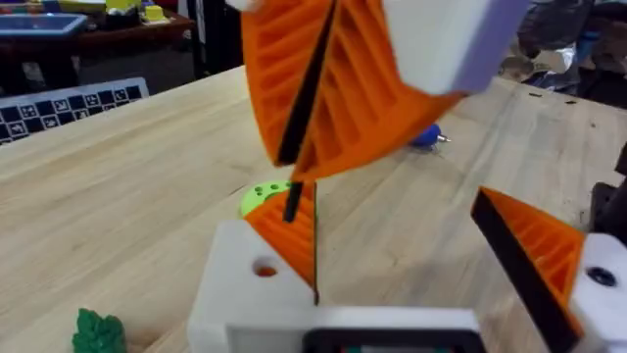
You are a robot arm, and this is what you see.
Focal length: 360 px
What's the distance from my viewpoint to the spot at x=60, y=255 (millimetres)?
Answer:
about 353mm
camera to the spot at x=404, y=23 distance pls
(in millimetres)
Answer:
about 99mm
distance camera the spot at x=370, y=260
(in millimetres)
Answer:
about 375mm
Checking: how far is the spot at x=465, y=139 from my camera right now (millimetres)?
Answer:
about 604mm
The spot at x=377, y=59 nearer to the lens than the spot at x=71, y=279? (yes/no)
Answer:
yes
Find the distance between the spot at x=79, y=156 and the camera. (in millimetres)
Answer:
about 490mm
